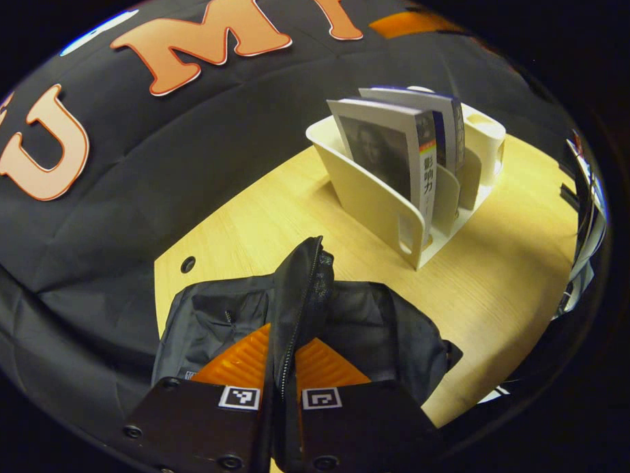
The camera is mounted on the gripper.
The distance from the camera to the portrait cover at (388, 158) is 0.24 metres.
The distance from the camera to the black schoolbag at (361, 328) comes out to 0.25 metres.
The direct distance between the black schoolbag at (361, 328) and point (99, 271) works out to 0.79 metres.
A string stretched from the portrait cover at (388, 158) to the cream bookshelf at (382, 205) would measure 0.07 metres.
